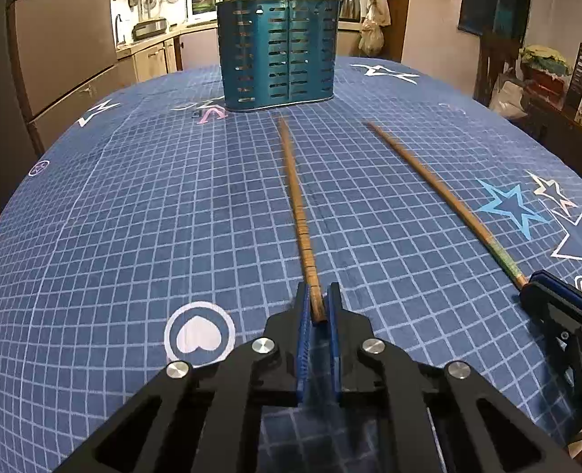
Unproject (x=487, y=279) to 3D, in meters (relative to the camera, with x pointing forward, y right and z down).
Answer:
(0.129, 0.113, 0.026)

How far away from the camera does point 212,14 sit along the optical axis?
2.31m

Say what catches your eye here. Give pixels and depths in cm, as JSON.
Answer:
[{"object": "ridged chopstick", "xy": [295, 205], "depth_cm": 17.8}]

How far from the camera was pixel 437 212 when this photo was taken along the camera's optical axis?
170mm

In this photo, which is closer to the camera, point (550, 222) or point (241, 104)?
point (550, 222)

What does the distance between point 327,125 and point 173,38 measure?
2.66 meters

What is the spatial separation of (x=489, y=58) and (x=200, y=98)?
1.74 m

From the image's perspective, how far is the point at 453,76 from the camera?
3.926ft

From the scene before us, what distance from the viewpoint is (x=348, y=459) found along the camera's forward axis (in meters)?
0.08

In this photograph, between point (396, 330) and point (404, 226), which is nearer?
point (396, 330)

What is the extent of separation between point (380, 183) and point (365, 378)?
0.512ft

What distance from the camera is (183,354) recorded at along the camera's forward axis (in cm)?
11.2

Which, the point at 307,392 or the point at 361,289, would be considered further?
the point at 361,289

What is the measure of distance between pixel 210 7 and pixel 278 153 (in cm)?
342.7

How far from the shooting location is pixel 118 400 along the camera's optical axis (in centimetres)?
9.3

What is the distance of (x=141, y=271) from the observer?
145mm

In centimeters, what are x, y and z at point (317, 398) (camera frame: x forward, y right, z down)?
(9.8, 0.9, 6.6)

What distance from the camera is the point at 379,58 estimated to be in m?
1.18
